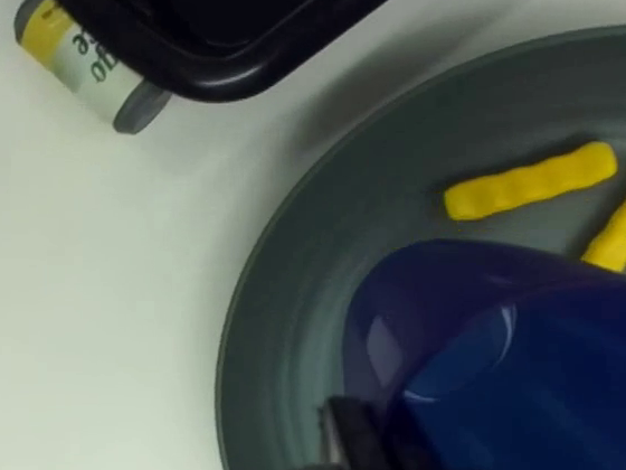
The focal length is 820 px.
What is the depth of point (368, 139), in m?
0.26
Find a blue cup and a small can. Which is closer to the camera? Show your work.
Blue cup: at (562, 375), depth: about 20.3 cm
Small can: at (105, 84), depth: about 27.6 cm
Compare the depths: 20.3 < 27.6
Closer: blue cup
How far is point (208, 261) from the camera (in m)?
0.31
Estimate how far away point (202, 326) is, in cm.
32.3
